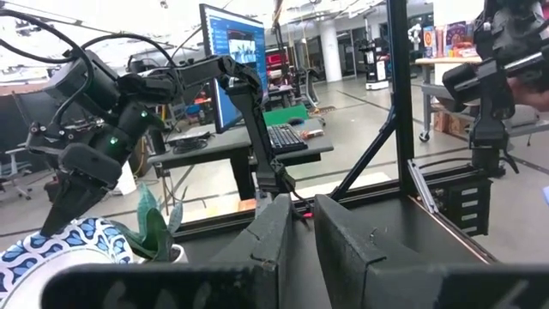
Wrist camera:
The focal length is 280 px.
I need the approach-axis distance from the fingertips to the blue-patterned white bowl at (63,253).
7.2 inches.
Am I to the right of the blue-patterned white bowl, meaning I should slide left?
Yes.
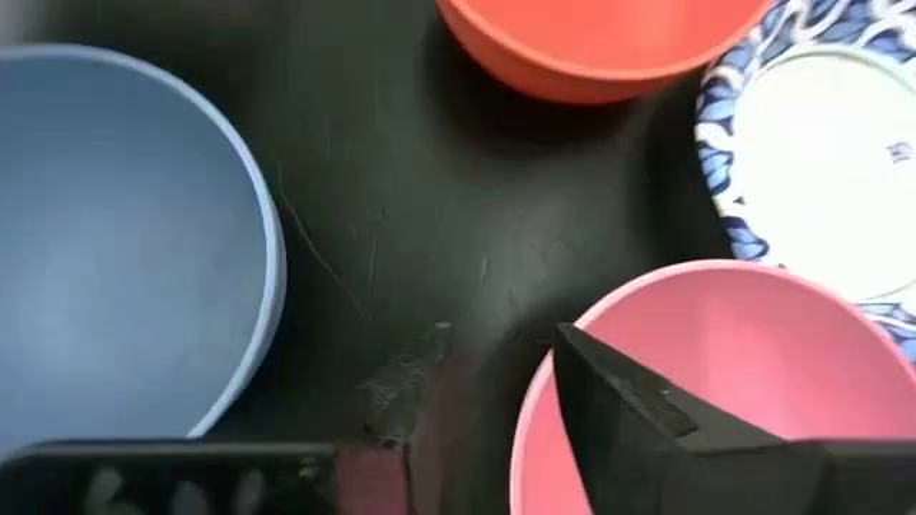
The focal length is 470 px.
I need the approach-axis distance from the fingertips to the red bowl at (577,50).
5.7 inches.
Am I to the right of the blue-patterned white bowl at (806,105), meaning I should slide left?
No.
